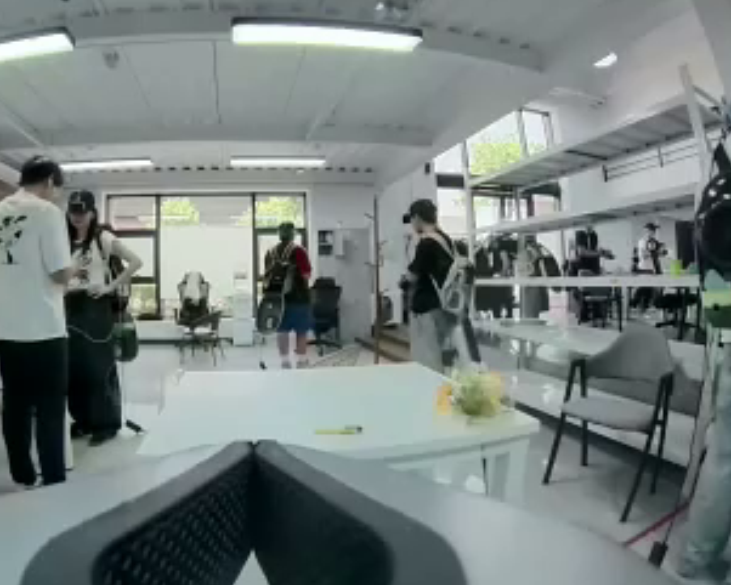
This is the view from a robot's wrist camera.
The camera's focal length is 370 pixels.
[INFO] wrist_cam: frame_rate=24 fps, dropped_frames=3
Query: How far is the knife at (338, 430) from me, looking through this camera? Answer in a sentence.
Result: From the viewpoint of this photo, the knife at (338, 430) is 0.73 metres away.
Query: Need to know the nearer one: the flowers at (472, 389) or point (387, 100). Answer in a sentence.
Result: Between point (387, 100) and the flowers at (472, 389), the nearer to the camera turns out to be the flowers at (472, 389).
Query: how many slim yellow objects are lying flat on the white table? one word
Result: One
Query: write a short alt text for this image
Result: People stand around a bright workspace with a white table holding a small yellow object and a yellowish bunch that looks like flowers.
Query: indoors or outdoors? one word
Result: Indoors
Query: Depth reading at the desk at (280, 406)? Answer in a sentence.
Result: The desk at (280, 406) is at a depth of 0.86 metres.
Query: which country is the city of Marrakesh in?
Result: Marrakesh is in Morocco.
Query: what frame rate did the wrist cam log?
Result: The wrist cam logged a frame rate of 24 fps.
